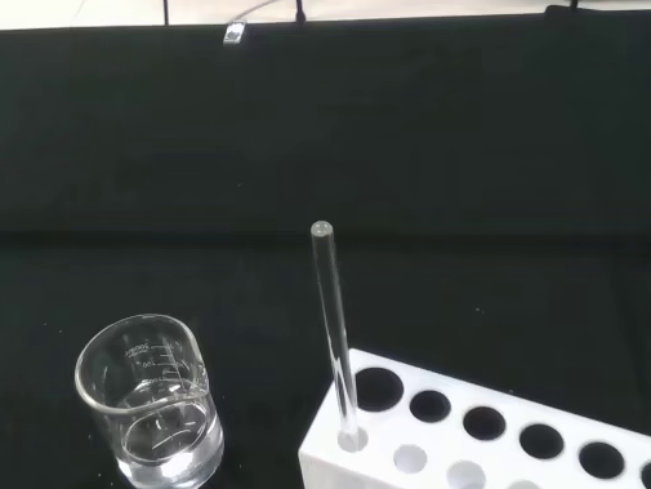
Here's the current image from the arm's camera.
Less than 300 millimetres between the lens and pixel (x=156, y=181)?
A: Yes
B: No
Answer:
B: No
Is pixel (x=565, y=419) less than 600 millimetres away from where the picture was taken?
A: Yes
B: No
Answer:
A: Yes
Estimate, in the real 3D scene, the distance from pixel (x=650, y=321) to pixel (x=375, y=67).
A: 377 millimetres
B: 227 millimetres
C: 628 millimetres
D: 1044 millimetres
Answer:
A: 377 millimetres
